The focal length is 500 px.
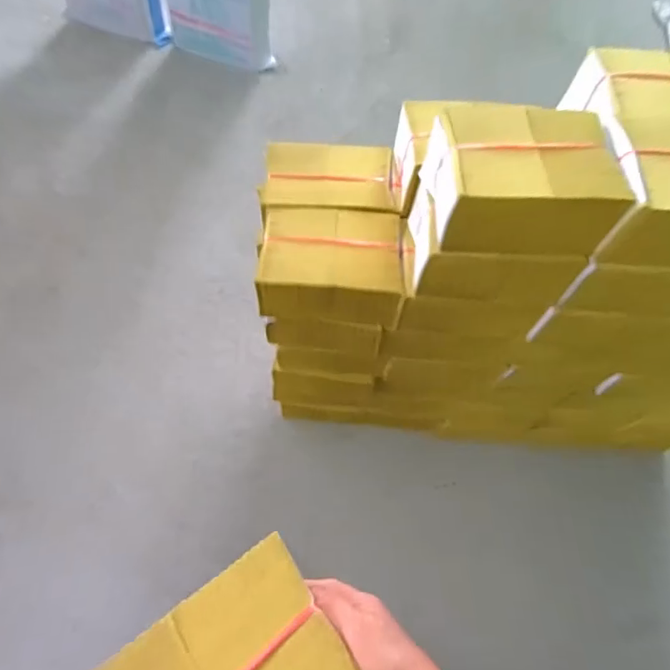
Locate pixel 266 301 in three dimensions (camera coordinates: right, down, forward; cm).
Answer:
(-11.4, -5.7, 83.1)

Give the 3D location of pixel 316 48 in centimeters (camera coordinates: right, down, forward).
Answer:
(-8.2, -124.7, 209.1)

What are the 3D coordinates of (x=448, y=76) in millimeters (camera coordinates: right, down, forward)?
(442, -1015, 1898)

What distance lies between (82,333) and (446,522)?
115.5cm

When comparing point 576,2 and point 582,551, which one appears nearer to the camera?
point 582,551

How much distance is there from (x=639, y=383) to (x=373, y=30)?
1865 millimetres

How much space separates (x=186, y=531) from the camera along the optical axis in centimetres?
124.6

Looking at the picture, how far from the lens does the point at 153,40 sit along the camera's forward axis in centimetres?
200.3

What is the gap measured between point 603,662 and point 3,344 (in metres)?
1.691

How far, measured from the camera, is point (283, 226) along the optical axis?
83.3 cm

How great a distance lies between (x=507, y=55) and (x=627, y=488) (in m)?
1.601

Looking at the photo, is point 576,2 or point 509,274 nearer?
point 509,274

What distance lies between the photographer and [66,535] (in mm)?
1205

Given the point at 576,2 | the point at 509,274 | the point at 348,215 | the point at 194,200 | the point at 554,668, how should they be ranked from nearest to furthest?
1. the point at 509,274
2. the point at 348,215
3. the point at 554,668
4. the point at 194,200
5. the point at 576,2

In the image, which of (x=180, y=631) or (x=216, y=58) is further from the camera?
(x=216, y=58)

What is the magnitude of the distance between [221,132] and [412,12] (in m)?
1.111

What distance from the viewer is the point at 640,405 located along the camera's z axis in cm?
113.0

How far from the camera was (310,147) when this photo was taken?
2.939 ft

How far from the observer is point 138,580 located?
1188mm

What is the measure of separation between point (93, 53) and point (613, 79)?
2.047m

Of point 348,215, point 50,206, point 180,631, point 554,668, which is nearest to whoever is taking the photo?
point 180,631

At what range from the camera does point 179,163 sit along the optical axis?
1.756 metres

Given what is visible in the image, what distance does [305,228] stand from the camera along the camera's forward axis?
2.724 ft
